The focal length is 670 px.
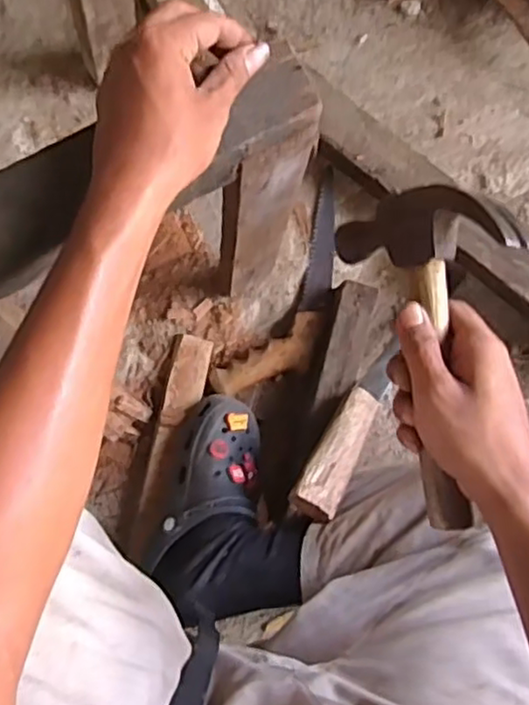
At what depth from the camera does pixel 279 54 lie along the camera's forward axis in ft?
1.461

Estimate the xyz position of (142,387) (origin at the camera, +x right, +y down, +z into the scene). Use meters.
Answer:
(-0.148, 0.043, 0.802)

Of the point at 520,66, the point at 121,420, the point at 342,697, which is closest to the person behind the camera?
the point at 342,697

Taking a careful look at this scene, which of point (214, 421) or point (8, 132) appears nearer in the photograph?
point (214, 421)

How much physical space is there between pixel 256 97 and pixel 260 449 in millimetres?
456

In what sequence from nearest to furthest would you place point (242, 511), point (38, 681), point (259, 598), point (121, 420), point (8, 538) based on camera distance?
point (8, 538) < point (38, 681) < point (259, 598) < point (242, 511) < point (121, 420)

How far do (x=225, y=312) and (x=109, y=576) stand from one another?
1.379 ft

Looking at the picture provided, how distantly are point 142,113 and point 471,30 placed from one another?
0.664 metres

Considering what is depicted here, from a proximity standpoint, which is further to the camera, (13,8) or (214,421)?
(13,8)

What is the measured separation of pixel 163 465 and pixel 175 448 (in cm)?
2.4

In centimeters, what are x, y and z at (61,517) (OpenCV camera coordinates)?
(-10.3, 8.4, 33.0)

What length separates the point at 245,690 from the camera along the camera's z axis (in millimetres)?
488

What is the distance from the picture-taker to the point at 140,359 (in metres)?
0.803

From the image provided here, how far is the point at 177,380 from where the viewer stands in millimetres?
795

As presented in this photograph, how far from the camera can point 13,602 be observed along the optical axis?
0.303 metres

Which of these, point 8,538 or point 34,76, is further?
point 34,76

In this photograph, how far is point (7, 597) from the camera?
11.83 inches

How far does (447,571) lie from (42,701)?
0.338 meters

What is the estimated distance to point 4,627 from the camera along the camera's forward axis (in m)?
0.296

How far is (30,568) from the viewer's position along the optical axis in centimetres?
31.3

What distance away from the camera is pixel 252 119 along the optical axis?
44.1 cm

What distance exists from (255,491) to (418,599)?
0.917 feet

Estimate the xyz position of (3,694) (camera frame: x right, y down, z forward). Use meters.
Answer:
(-0.113, 0.148, 0.277)
